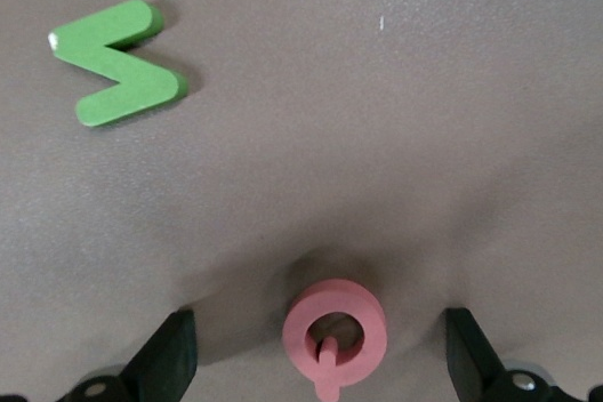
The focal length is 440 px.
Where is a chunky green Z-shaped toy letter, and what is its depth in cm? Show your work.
Location: (89, 42)
Edge pixels: (99, 12), (137, 112)
Span in pixels = √((137 − 99)² + (112 − 12)²) = 107 px
Physical span ≈ 3.0 cm
Distance = focal length × physical span ÷ span in pixels = 440 × 3.0 ÷ 107 = 12.3 cm
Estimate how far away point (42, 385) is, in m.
0.151
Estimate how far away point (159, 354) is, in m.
0.123
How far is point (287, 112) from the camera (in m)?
0.134
